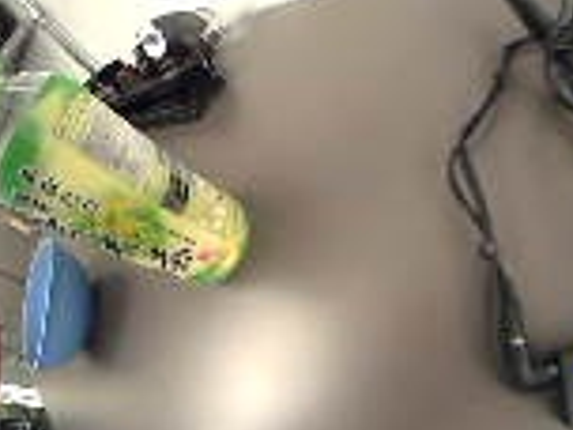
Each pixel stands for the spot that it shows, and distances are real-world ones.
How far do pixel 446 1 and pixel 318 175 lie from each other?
0.242 meters

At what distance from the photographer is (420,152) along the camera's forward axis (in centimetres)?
17.1

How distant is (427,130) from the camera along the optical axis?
17.5cm

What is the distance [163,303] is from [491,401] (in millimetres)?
252

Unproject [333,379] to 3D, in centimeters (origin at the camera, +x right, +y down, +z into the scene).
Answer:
(2.1, 9.1, 14.2)

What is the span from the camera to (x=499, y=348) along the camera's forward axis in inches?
3.98

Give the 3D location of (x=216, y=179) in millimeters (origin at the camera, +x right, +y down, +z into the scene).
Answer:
(-64, -33, 269)

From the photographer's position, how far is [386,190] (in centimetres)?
17.3

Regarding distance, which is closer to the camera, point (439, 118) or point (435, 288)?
point (435, 288)

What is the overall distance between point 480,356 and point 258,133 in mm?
245

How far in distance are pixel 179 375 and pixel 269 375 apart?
8.8 centimetres

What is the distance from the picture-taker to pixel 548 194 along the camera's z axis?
11.4cm

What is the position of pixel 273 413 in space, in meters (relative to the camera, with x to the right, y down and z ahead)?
(-0.016, 0.119, 0.154)

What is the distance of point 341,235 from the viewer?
0.580 feet

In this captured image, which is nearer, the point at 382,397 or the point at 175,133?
the point at 382,397

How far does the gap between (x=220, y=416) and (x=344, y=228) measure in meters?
0.156

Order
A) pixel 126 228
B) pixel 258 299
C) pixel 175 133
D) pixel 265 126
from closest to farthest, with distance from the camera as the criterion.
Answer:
1. pixel 126 228
2. pixel 258 299
3. pixel 265 126
4. pixel 175 133

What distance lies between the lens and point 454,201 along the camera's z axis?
0.145 m

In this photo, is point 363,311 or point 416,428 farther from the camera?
point 363,311

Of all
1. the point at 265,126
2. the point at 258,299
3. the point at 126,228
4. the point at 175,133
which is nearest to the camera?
the point at 126,228

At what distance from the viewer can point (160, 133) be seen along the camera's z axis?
0.394 metres

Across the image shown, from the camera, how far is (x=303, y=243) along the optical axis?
0.622 feet

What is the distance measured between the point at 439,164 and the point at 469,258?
65mm
